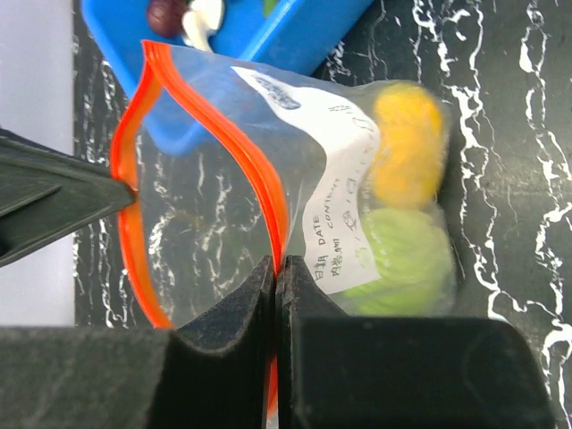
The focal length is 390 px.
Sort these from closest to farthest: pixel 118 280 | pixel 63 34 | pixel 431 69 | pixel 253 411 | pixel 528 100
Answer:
1. pixel 253 411
2. pixel 528 100
3. pixel 431 69
4. pixel 118 280
5. pixel 63 34

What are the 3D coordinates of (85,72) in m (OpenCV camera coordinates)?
(-0.379, -0.268, 0.743)

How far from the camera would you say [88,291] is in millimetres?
716

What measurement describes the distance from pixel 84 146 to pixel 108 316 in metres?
0.319

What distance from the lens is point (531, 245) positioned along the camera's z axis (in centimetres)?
32.7

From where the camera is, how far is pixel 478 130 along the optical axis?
0.354 metres

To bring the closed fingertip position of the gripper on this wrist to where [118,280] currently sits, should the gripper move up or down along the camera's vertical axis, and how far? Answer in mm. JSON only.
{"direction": "down", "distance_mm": 93}

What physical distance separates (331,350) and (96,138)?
0.779 metres

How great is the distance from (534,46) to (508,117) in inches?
2.52

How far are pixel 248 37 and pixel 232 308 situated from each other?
19.30 inches

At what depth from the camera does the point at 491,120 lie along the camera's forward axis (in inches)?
13.72

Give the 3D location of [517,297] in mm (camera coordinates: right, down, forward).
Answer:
(204, 73, 331)

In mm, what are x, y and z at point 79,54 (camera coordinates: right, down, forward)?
(-398, -310, 759)

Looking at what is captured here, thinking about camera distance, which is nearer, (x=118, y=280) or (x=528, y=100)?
(x=528, y=100)

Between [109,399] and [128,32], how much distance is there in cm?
57.2

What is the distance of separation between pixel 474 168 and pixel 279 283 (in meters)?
0.300

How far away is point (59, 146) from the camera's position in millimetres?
772

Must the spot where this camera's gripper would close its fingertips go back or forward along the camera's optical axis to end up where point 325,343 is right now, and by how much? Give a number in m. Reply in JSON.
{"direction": "back", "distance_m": 0.111}

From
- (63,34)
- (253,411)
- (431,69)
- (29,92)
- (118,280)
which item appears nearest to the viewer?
(253,411)

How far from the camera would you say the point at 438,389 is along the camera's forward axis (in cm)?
3.0

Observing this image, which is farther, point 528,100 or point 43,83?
point 43,83

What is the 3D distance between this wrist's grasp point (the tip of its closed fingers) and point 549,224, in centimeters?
28.5

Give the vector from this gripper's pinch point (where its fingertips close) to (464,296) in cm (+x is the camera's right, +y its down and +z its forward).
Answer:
(17.1, 5.8, 20.7)

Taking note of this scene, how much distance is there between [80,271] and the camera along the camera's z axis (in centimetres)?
73.3

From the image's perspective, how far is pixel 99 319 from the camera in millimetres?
693

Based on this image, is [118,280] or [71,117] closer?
[118,280]

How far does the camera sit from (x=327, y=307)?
0.093 metres
